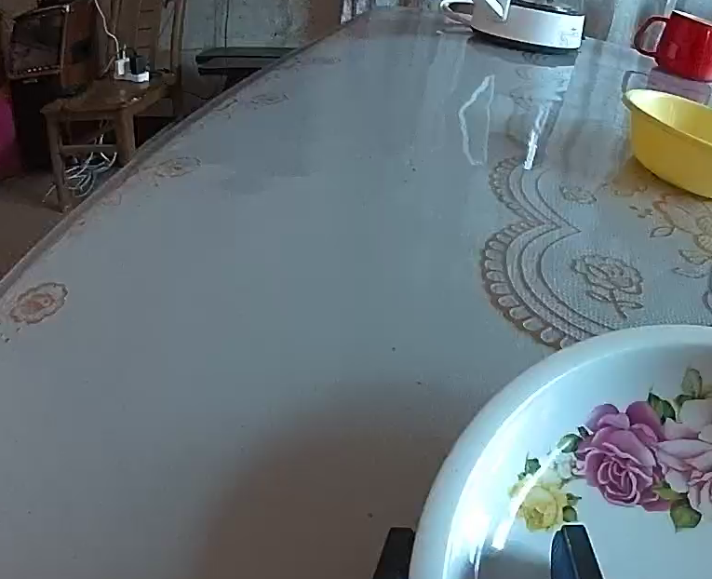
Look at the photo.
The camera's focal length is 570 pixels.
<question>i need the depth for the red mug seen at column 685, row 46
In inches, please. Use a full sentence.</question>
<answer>The camera's distance to the red mug seen at column 685, row 46 comes out to 24.0 inches.</answer>
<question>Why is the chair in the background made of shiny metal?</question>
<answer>It isn't; the chair looks wooden.</answer>
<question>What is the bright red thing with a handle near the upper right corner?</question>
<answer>A mug.</answer>
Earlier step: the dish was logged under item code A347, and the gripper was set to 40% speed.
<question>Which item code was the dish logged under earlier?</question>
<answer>A347</answer>
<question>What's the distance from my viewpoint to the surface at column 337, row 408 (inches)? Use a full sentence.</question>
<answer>From the look of it, the surface at column 337, row 408 is 6.6 inches from the camera.</answer>
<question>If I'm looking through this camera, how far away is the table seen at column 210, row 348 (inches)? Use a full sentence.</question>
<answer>The depth of the table seen at column 210, row 348 is 7.4 inches.</answer>
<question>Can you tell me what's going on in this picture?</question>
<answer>A gripper reaches over a flower-decorated white dish on a table with a patterned covering, with a yellow bowl, a red mug and a white-based appliance further back and a wooden chair beyond.</answer>
